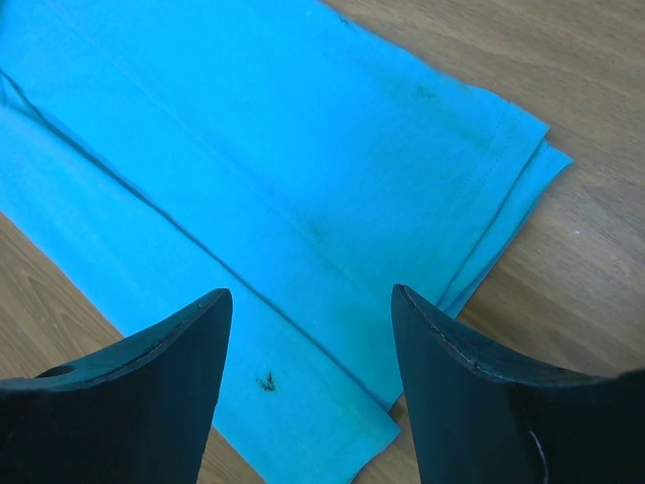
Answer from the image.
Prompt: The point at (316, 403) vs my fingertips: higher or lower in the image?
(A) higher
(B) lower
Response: (B) lower

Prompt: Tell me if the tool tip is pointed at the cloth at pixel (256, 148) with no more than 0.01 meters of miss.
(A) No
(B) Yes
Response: (A) No

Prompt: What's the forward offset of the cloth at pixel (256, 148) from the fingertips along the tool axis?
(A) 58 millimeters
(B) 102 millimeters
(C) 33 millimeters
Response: (B) 102 millimeters

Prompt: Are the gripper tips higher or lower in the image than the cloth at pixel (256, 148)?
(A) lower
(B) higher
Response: (A) lower

